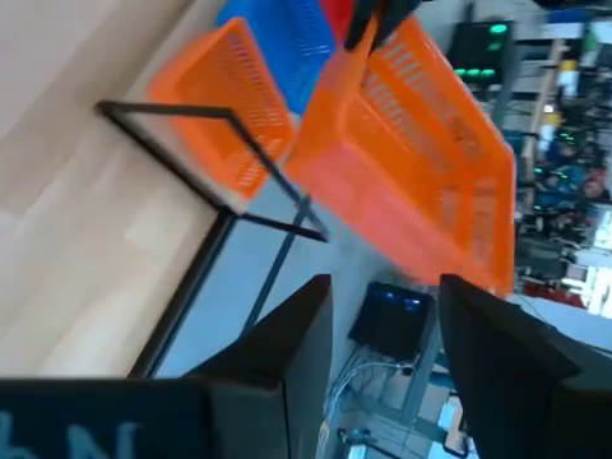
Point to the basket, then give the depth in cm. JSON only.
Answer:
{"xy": [404, 153], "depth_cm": 31.9}

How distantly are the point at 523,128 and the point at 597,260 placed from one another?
1886 millimetres

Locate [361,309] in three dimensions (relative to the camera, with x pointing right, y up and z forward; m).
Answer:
(0.403, -0.572, 2.966)

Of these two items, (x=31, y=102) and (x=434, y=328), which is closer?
(x=31, y=102)

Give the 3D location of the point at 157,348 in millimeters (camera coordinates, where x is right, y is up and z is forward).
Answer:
(-181, -146, 522)

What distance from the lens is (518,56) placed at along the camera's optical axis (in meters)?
3.226

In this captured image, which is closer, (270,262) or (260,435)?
(260,435)

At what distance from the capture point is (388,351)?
274.9 centimetres

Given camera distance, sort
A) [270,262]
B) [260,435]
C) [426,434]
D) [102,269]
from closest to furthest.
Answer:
[260,435]
[102,269]
[270,262]
[426,434]

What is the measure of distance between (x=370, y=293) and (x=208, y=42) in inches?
107.82

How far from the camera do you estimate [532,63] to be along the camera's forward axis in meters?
3.209

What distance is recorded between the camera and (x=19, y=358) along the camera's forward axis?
40.8 cm

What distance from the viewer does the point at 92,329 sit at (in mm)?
460

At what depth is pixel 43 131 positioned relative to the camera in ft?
1.254

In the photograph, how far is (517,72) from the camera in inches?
127.66

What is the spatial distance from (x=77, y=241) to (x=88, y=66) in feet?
0.549

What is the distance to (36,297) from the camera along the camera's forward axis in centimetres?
40.7

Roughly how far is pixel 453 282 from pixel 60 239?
416 millimetres
